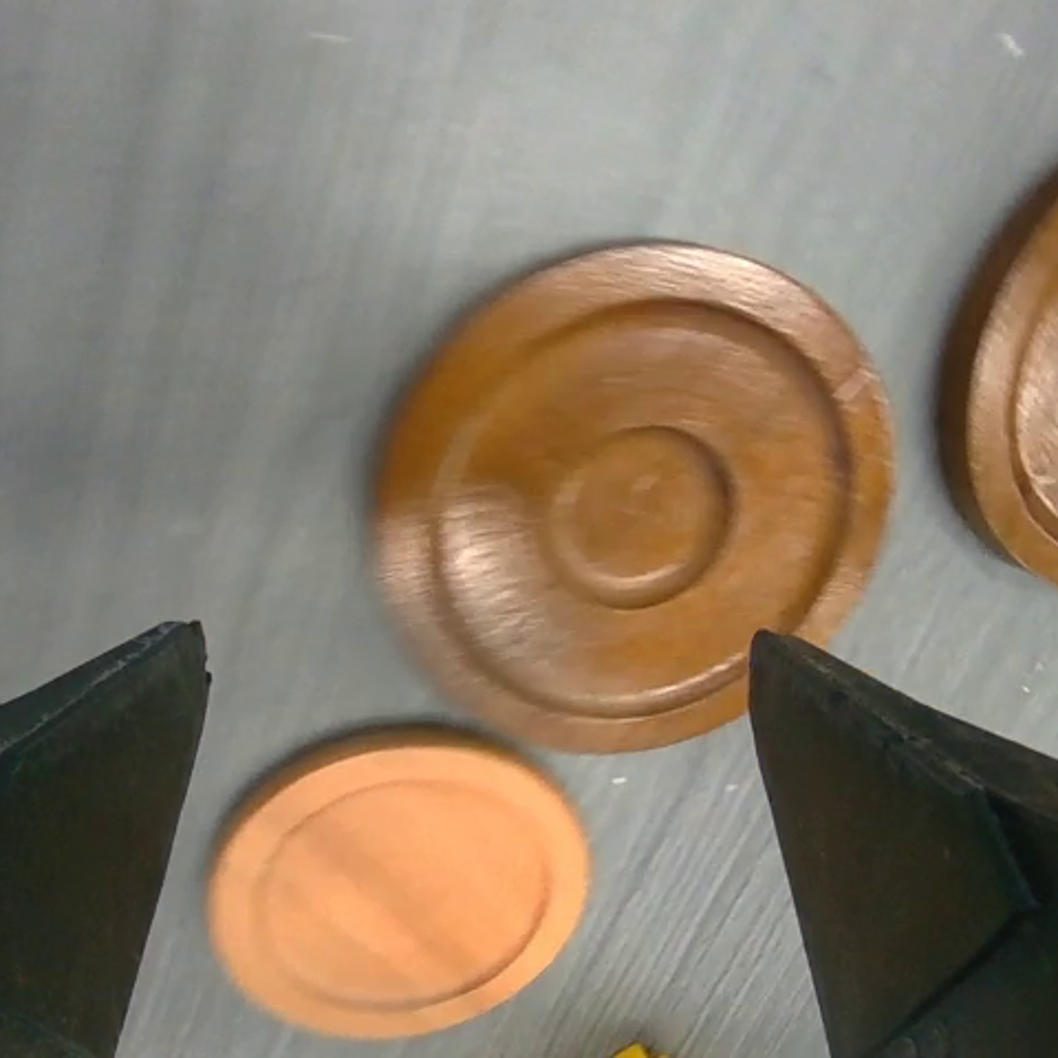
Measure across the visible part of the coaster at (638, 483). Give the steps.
Real size: about 10.9 cm
Edges: (425, 666), (839, 318)
Size in pixels = sqrt((839 - 425)^2 + (666 - 318)^2) = 541 px
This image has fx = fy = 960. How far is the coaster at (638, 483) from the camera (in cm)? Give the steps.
Distance = focal length * real size / size in pixels = 960 * 10.9 / 541 = 19.3 cm
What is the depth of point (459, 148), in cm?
17.0
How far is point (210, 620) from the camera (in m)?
0.196
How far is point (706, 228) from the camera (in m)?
0.183
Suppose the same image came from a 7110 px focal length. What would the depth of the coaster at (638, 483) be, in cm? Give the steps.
Distance = focal length * real size / size in pixels = 7110 * 10.9 / 541 = 143.3 cm
